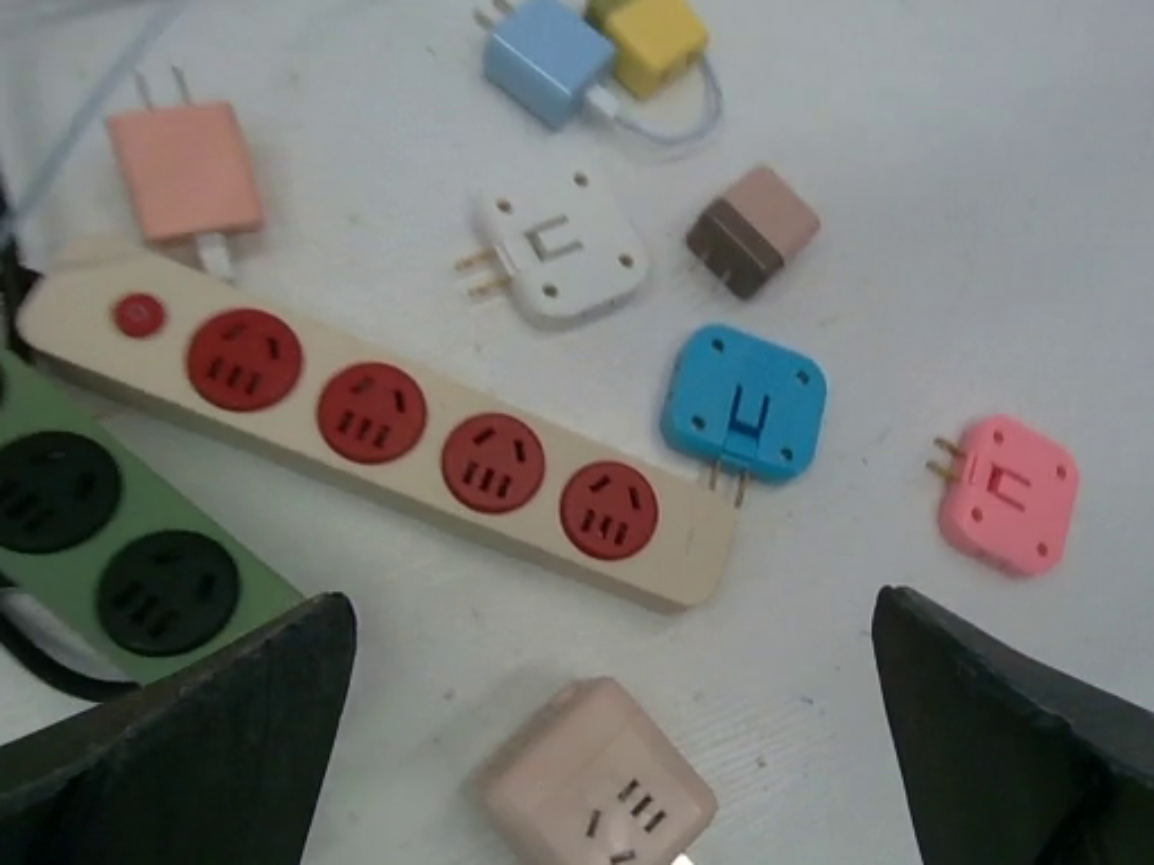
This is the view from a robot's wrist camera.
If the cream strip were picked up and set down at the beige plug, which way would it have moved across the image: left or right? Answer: Right.
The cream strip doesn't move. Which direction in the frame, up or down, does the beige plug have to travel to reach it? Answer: Up.
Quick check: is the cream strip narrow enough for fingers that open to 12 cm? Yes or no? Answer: Yes.
